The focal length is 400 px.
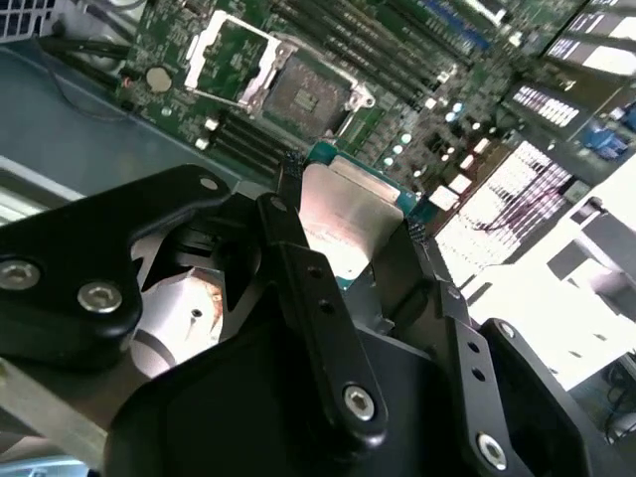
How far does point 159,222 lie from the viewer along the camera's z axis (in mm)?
86

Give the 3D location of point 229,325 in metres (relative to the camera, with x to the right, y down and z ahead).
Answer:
(-0.022, 0.022, 0.100)

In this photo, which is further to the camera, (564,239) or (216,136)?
(216,136)

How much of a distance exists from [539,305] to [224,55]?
1.495ft

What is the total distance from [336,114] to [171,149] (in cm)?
14.9

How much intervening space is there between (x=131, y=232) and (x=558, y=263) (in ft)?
1.493

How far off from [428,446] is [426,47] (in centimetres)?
31.9

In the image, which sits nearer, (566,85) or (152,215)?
(152,215)

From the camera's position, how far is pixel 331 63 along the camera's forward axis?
32.3cm

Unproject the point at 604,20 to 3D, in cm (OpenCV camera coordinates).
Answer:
(20.5, -15.4, 27.7)

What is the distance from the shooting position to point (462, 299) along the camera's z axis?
116 millimetres

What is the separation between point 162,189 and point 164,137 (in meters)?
0.286

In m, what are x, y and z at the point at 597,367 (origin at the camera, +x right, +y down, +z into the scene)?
(0.393, 0.182, 0.545)

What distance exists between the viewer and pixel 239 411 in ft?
0.197

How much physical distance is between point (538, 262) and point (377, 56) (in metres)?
0.201

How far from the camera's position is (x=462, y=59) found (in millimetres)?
320

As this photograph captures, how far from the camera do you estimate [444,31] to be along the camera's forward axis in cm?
30.9

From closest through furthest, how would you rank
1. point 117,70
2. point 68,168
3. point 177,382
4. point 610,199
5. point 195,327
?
point 177,382 → point 610,199 → point 68,168 → point 117,70 → point 195,327

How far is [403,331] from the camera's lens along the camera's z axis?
119mm

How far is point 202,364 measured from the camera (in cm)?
6.5

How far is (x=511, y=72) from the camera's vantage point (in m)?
0.326

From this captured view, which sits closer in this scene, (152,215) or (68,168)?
(152,215)

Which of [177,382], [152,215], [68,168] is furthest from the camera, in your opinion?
[68,168]
